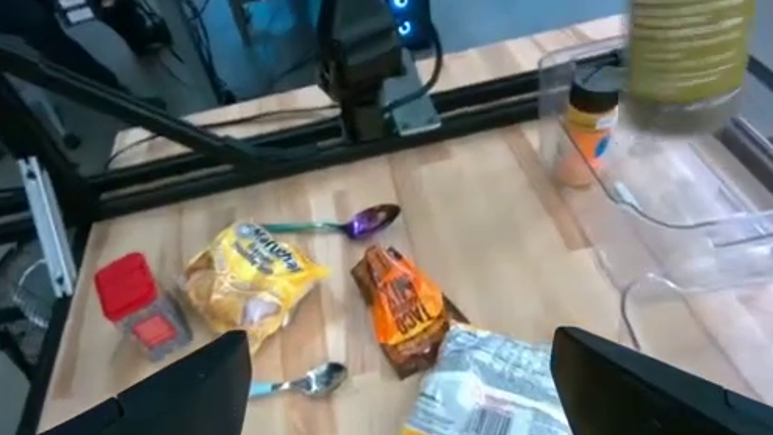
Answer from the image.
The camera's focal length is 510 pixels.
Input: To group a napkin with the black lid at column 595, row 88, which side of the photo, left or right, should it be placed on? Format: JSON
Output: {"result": "right"}
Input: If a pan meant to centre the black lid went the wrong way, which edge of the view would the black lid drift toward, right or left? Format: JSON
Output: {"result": "right"}
